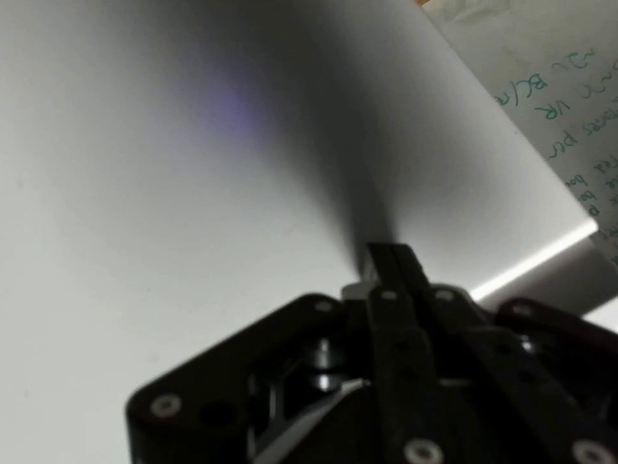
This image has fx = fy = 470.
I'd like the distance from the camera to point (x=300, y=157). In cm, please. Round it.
19 cm

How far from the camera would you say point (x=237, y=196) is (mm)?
194 mm

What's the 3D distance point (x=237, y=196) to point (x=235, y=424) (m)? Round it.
0.12 m

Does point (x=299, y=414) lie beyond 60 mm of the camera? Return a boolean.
true

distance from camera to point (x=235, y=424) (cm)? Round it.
9 cm

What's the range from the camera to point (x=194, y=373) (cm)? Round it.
9 cm

